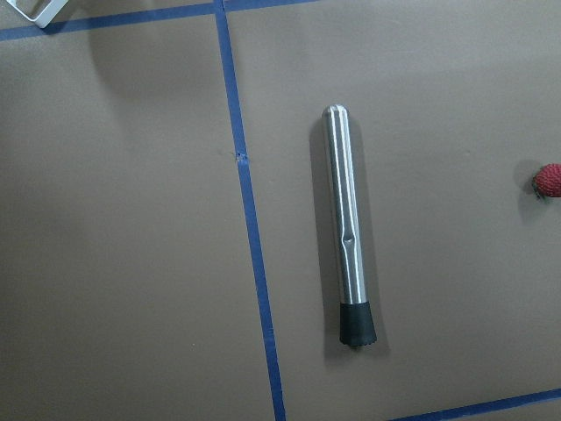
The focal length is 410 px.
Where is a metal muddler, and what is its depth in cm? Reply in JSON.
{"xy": [357, 326], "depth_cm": 34.8}
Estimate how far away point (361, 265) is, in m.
0.35
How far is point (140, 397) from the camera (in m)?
0.36
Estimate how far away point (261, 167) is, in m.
0.36
